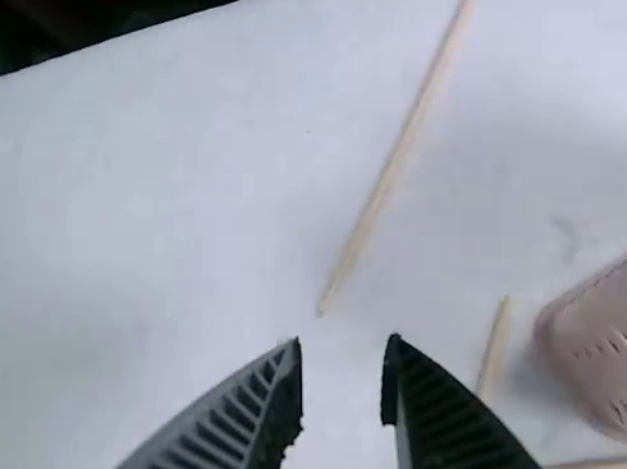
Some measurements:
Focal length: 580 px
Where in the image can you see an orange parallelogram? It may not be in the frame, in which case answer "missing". missing
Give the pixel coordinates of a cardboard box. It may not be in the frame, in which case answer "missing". missing
At what distance from the camera does the loose chopstick at (396, 156) appear, in m? It may not be in the frame, in which case answer "missing". About 0.300 m.
